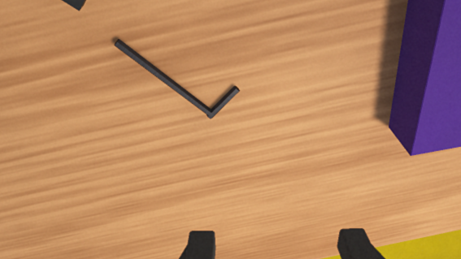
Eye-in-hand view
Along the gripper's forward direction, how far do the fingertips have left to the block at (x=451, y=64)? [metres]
0.126 m

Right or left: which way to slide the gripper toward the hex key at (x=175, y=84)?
left

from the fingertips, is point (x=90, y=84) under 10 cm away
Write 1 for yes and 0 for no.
0

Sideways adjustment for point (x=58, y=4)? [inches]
left by 4.1 in

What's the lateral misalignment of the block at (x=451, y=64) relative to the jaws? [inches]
right by 4.3 in

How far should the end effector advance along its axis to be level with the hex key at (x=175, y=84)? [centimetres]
14.7 cm

